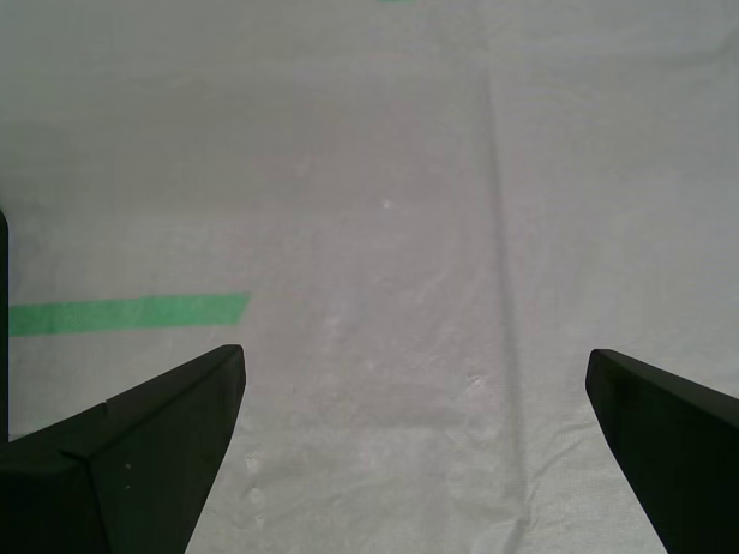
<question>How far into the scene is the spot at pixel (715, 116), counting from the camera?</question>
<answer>316 mm</answer>
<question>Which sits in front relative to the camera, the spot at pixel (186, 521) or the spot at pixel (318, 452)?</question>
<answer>The spot at pixel (186, 521)</answer>
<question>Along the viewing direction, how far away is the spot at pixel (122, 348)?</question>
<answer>281 mm</answer>
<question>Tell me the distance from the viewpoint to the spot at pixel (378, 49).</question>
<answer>310 mm</answer>
